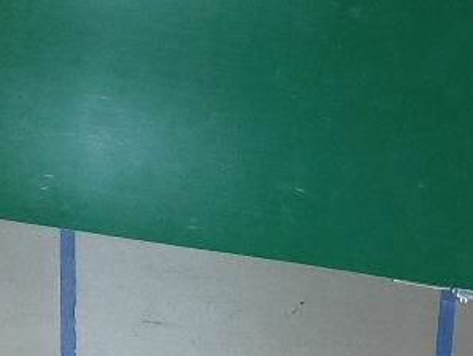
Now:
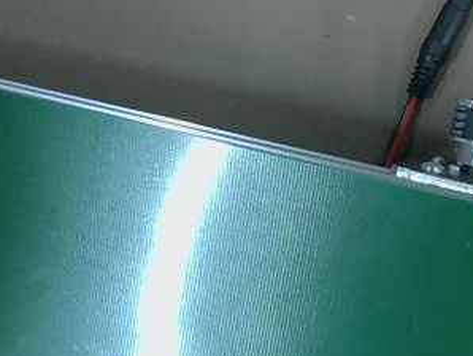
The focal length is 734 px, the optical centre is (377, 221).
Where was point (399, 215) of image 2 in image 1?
[407, 7]
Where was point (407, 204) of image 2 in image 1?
[411, 0]
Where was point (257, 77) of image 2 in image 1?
out of view
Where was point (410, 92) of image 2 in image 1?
out of view
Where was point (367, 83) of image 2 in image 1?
out of view
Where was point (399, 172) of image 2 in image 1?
out of view
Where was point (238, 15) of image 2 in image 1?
out of view
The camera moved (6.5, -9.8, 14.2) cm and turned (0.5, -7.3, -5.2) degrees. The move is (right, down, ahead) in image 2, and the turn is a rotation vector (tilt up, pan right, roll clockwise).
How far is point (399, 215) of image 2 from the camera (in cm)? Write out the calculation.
In image 1: (407, 7)
Lens distortion: small
With the camera's turn undone = (407, 7) rotated by (-0.5, 7.3, 5.2) degrees = (521, 19)
Shift in y = 19 − 215 = -196 px
Pixels from centre = 19 − 221 = -202 px
Depth = (focal length × move down − pixels from centre × move ahead) ÷ shift = (734 × (-9.8) − (-202) × 14.2) ÷ (-196) = (-7193.2 − (-2868.4)) ÷ (-196) = -4324.8 ÷ (-196) = 22.1 cm
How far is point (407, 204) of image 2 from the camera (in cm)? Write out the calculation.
In image 1: (411, 0)
Lens distortion: small
With the camera's turn undone = (411, 0) rotated by (-0.5, 7.3, 5.2) degrees = (525, 12)
Shift in y = 12 − 204 = -192 px
Pixels from centre = 12 − 221 = -209 px
Depth = (focal length × move down − pixels from centre × move ahead) ÷ shift = (734 × (-9.8) − (-209) × 14.2) ÷ (-192) = (-7193.2 − (-2967.8)) ÷ (-192) = -4225.4 ÷ (-192) = 22.0 cm
